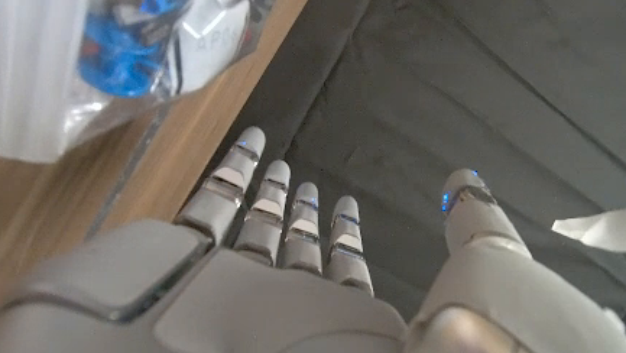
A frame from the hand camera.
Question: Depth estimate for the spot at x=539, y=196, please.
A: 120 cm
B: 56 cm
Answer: B

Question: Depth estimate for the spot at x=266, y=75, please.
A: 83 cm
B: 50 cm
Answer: B

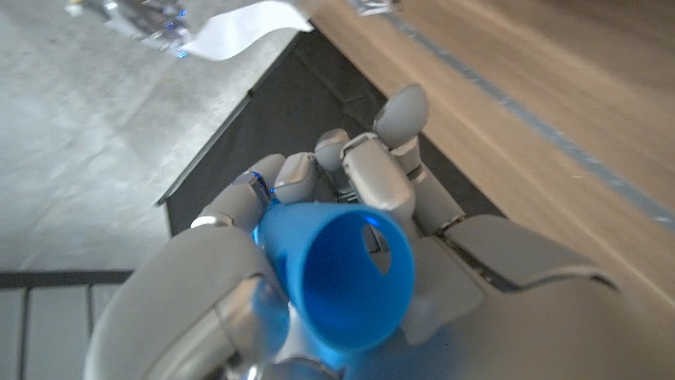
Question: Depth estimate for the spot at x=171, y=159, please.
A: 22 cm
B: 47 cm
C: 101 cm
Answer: C

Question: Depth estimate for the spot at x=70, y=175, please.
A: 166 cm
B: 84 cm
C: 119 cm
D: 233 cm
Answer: B

